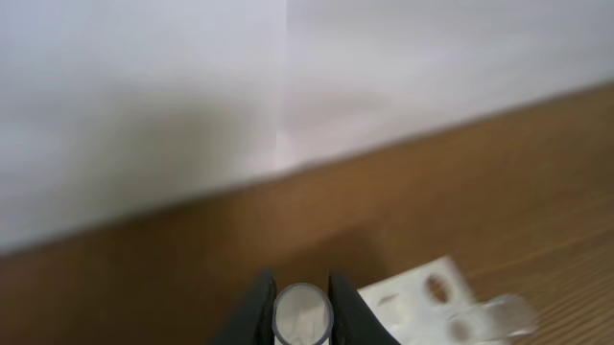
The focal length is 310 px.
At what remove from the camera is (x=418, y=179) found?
34.1 cm

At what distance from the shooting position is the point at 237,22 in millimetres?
179

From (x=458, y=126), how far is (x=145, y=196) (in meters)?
0.366

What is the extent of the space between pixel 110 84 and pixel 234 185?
148 mm

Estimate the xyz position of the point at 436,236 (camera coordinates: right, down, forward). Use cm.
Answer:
(13.4, 6.2, 30.4)

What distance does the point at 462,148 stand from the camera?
1.226 ft

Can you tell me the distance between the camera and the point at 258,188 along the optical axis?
1.036 feet

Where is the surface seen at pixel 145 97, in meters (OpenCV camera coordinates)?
(-0.098, -0.048, 0.195)

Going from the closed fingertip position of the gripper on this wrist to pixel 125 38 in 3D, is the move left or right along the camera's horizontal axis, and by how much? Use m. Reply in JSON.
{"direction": "left", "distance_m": 0.093}

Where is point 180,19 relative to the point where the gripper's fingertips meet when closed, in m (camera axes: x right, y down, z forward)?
(-0.064, -0.118, 0.070)

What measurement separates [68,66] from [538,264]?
1.323 ft

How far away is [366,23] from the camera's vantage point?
21.5 cm

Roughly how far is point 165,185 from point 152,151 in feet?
0.147

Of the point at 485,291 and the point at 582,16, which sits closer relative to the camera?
the point at 485,291

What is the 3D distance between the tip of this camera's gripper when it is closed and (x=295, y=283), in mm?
180

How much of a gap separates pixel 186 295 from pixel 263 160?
0.133 m

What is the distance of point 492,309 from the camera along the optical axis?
0.269 metres

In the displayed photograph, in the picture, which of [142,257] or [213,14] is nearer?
[213,14]

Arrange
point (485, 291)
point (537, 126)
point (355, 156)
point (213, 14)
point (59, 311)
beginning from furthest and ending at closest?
point (537, 126)
point (355, 156)
point (485, 291)
point (59, 311)
point (213, 14)

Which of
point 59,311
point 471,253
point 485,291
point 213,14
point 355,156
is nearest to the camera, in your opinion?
point 213,14

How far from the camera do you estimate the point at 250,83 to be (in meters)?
0.219

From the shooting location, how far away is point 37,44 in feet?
0.493

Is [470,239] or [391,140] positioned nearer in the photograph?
[470,239]

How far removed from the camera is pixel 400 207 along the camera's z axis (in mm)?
319

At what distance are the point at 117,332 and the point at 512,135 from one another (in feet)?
1.546

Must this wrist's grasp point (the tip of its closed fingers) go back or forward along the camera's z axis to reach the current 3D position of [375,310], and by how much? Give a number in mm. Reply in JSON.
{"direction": "forward", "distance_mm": 79}

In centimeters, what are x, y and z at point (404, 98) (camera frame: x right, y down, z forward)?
(10.2, -7.3, 30.3)
